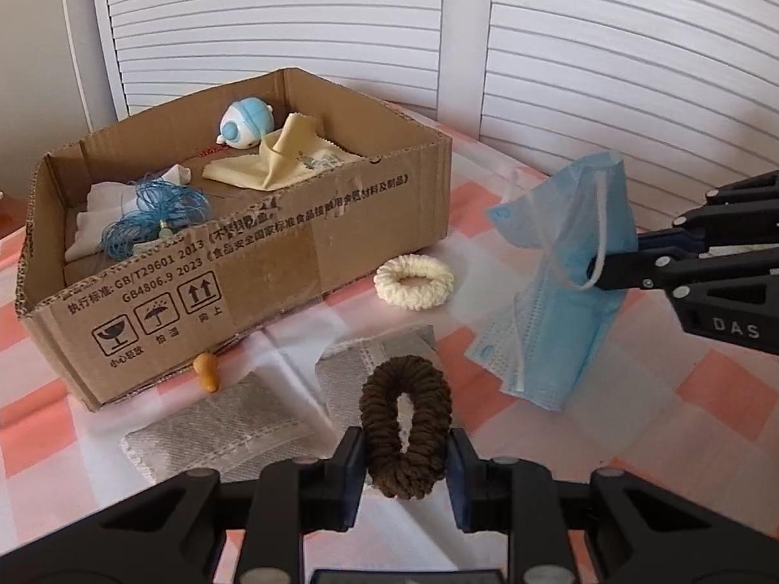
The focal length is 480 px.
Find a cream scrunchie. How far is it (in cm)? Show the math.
Pixel: (414, 280)
Opposite edges: (373, 279), (454, 286)
Size in pixels = √((454 - 373)² + (286 - 279)²) = 81 px
True size ≈ 4.9 cm
Depth = focal length × true size / size in pixels = 480 × 4.9 / 81 = 29.0 cm
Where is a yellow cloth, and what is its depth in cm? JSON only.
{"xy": [277, 163], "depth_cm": 32.5}
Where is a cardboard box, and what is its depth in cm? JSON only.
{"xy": [256, 271], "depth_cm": 23.9}
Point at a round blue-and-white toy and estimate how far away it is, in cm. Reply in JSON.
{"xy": [245, 125], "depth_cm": 37.9}
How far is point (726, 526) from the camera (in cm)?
6.4
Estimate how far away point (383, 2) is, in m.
0.467
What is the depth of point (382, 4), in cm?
46.9
